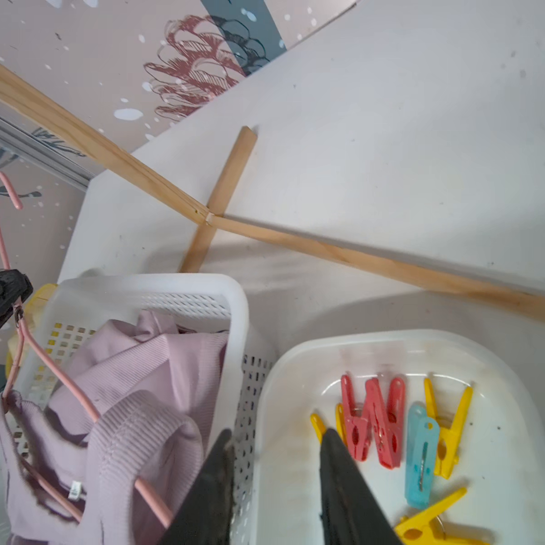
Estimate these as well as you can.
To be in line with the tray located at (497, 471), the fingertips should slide 13.6 centimeters right.
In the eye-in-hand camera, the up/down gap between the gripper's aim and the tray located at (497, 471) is 9.9 centimeters down.
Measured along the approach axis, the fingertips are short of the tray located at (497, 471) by 5.5 centimeters.
